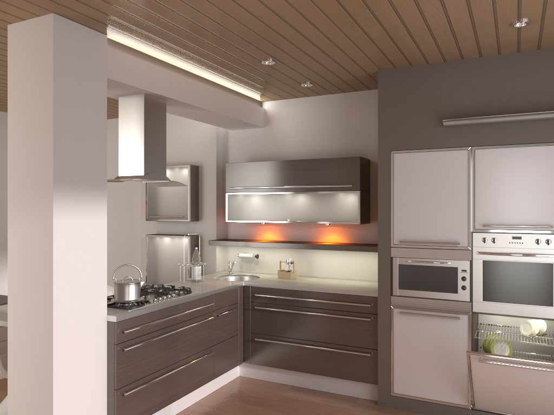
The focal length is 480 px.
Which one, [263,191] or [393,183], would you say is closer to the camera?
[393,183]

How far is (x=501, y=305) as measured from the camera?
345 centimetres

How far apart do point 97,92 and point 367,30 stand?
173 cm

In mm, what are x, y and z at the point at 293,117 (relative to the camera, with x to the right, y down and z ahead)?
(167, -911, 4850)

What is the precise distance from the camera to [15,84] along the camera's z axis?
2.86 meters

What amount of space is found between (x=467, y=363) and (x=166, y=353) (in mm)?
2216

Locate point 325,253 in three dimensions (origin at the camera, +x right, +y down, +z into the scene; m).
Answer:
(0.47, 0.45, 4.70)

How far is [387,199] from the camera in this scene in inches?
151

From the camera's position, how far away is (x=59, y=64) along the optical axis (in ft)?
9.04

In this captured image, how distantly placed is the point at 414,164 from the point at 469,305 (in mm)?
1133

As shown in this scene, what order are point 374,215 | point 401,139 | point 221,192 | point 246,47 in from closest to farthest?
point 246,47, point 401,139, point 374,215, point 221,192

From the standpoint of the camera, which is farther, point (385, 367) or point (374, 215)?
point (374, 215)

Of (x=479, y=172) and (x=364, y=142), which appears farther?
(x=364, y=142)

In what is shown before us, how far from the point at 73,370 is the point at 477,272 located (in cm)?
280

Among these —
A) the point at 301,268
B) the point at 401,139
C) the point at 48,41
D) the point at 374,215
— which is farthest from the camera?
the point at 301,268

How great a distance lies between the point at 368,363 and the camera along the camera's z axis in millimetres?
3936

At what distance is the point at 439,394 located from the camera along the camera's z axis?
3.65m

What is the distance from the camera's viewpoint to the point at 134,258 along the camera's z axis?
579 cm

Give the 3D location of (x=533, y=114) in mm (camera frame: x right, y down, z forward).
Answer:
(1753, -637, 3276)

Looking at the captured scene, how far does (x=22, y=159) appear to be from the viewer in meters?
2.83

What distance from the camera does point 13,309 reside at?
9.42ft

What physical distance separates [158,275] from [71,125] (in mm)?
2701

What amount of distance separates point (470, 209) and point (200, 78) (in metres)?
2.40
